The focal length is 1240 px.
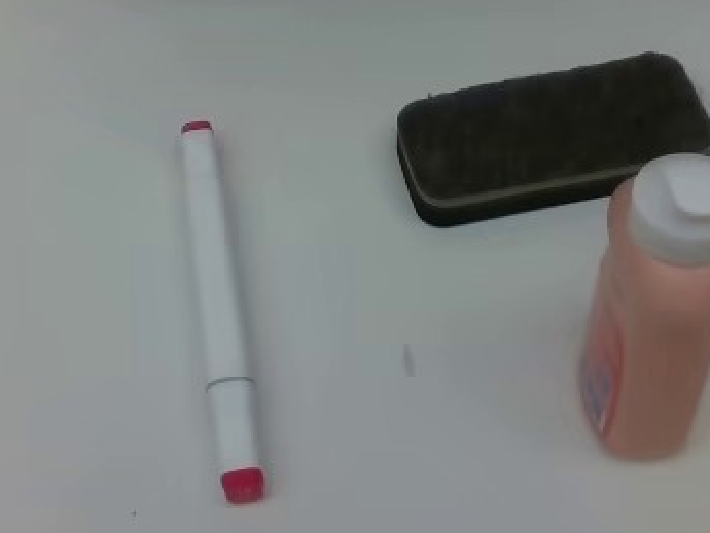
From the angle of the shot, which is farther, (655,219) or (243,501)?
(243,501)

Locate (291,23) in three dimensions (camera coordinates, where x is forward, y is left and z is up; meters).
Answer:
(0.516, 0.027, 0.101)

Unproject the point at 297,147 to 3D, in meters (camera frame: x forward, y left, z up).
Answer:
(0.477, 0.022, 0.046)

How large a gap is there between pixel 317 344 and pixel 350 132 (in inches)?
3.79

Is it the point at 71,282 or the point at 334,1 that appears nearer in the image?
the point at 71,282

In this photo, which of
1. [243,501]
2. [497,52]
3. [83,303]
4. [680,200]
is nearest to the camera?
[680,200]

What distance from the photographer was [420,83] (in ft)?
1.623

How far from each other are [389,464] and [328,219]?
10.1 cm

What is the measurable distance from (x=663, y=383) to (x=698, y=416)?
5.5 centimetres

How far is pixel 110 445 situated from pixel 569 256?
171mm

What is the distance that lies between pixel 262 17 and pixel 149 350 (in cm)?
16.5

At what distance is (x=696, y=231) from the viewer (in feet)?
1.047

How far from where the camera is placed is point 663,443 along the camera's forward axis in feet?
1.272

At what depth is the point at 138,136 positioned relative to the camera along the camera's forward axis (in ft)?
1.583

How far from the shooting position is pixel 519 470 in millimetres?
397

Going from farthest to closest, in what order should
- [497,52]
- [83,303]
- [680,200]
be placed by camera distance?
[497,52] → [83,303] → [680,200]

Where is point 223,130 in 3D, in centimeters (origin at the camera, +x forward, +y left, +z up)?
(48.3, 5.1, 5.3)

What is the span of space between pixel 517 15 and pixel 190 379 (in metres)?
0.211

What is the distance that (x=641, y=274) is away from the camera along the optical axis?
334 mm

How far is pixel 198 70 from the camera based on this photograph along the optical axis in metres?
0.502

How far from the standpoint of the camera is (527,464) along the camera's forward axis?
39.8cm

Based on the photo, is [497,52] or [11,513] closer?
[11,513]

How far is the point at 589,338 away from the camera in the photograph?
0.389m
